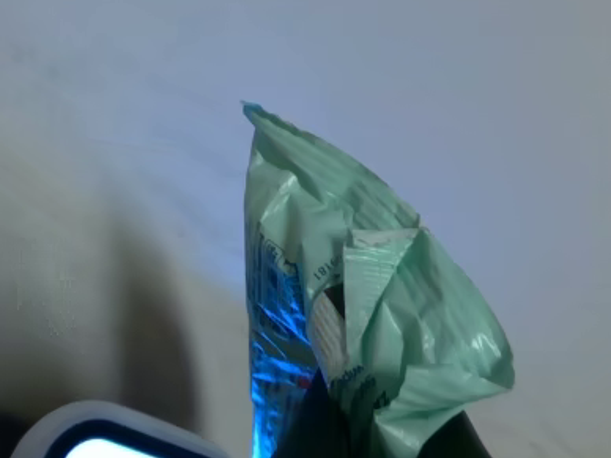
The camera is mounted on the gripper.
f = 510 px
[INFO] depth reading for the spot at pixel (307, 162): 0.095 m
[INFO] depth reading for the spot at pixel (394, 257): 0.080 m
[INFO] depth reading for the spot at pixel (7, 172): 0.194 m
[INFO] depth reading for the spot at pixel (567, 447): 0.265 m
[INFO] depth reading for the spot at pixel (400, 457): 0.064 m
